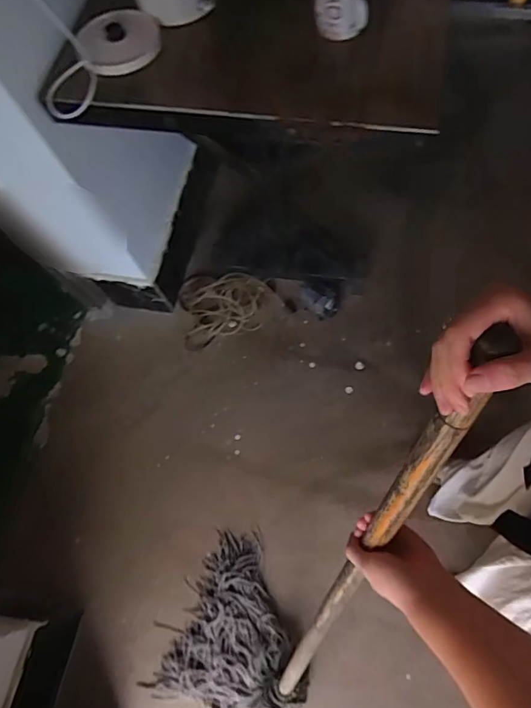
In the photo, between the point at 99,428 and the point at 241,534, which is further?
the point at 99,428

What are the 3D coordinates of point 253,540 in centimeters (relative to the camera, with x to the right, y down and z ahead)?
(-2.2, 48.2, 125.9)

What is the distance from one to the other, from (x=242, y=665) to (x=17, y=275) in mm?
1330

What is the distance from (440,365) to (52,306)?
1508 millimetres

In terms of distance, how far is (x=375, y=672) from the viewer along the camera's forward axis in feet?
3.68

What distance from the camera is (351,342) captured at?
1.45m

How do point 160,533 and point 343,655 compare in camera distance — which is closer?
point 343,655

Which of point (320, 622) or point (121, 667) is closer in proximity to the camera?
point (320, 622)

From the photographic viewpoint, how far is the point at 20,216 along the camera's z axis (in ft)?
3.84

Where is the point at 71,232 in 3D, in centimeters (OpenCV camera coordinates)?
(-46.1, -29.6, 123.4)

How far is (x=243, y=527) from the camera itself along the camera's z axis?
50.42 inches

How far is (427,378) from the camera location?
366 millimetres

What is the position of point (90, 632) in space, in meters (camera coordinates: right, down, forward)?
(-0.416, 0.676, 1.238)

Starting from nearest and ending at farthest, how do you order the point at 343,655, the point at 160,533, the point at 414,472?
1. the point at 414,472
2. the point at 343,655
3. the point at 160,533

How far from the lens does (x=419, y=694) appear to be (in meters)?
1.09

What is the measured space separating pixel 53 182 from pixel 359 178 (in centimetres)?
82.0

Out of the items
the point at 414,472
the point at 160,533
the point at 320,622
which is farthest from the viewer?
the point at 160,533

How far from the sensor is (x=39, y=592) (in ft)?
4.14

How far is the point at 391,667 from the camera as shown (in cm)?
112.3

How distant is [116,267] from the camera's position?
135.5 centimetres

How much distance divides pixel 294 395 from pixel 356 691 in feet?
2.42

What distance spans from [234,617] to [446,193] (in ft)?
4.51

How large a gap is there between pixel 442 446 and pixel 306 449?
0.99 m
